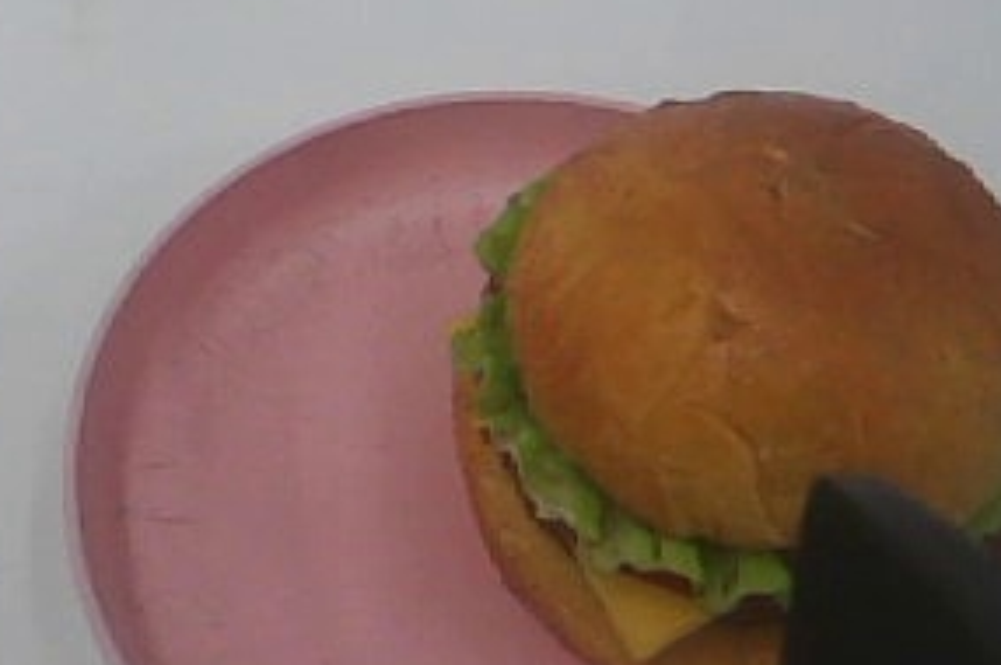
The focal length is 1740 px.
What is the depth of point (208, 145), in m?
0.47
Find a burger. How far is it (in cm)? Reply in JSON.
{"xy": [761, 295], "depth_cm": 31.2}
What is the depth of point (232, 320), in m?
0.42
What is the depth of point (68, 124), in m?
0.48
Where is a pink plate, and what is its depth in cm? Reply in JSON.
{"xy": [327, 656], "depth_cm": 37.0}
